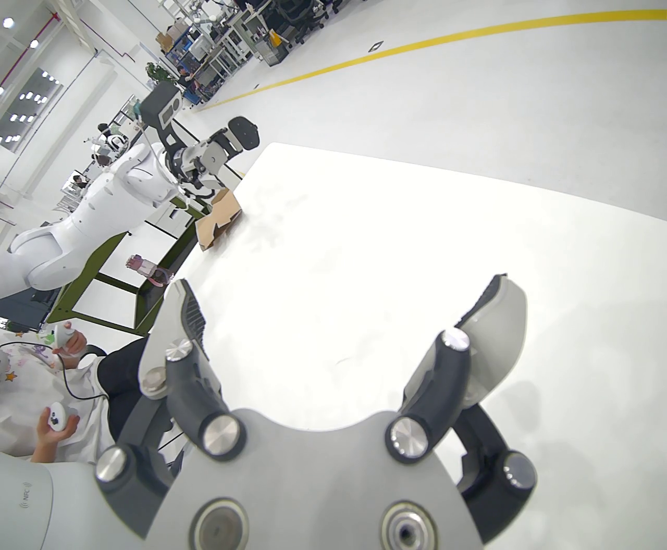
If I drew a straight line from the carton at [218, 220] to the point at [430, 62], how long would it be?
About 188.4cm.
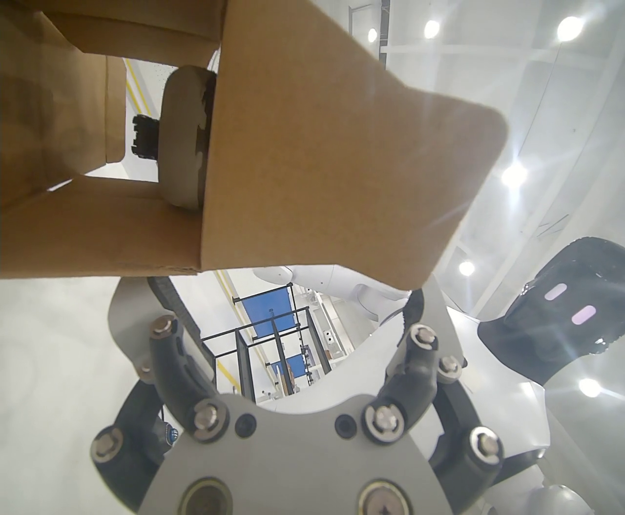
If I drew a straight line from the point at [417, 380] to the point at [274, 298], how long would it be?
About 418.2cm.
